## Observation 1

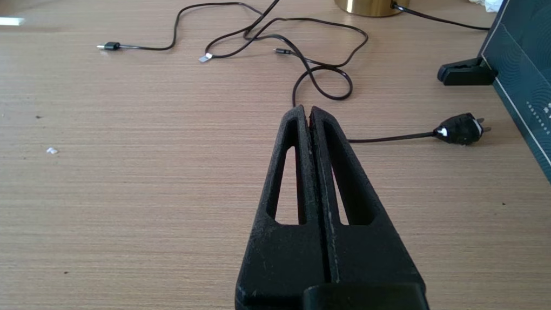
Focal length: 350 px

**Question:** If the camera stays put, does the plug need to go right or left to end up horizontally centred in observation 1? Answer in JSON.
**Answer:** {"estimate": "left"}

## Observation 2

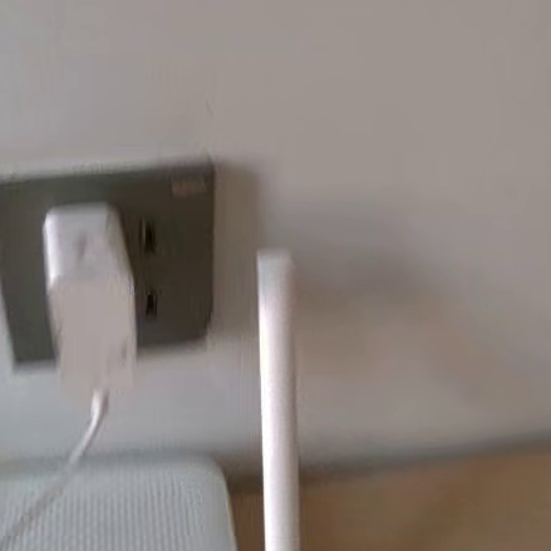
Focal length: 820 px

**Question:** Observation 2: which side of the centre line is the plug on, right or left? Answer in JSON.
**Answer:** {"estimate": "left"}

